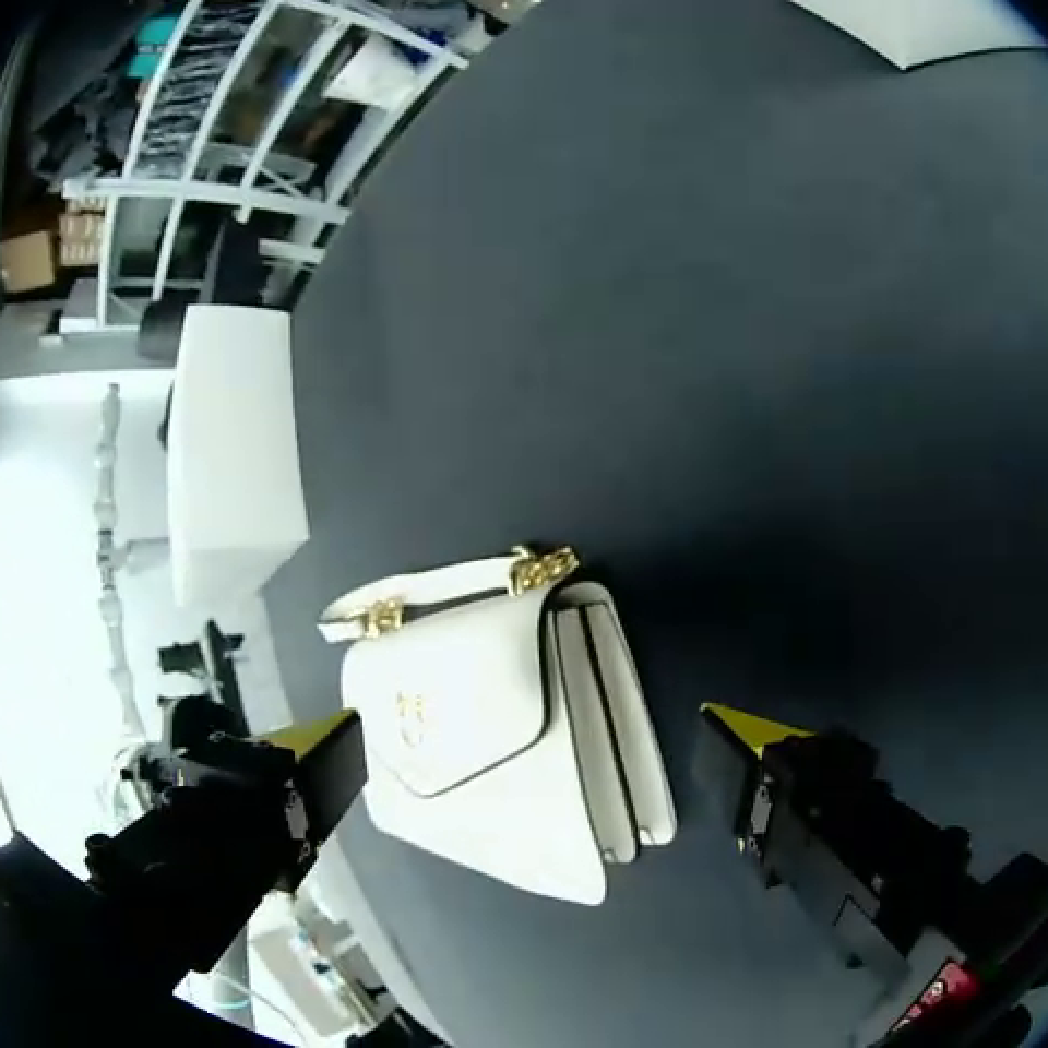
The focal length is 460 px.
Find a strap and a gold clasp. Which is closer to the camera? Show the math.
Strap: at (370, 610), depth: about 30.2 cm
Gold clasp: at (536, 568), depth: about 21.1 cm
Compare the depths: 21.1 < 30.2
Closer: gold clasp
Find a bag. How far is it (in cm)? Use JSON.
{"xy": [516, 765], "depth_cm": 16.8}
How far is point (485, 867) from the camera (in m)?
0.185
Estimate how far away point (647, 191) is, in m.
0.165
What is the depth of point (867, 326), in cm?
11.5
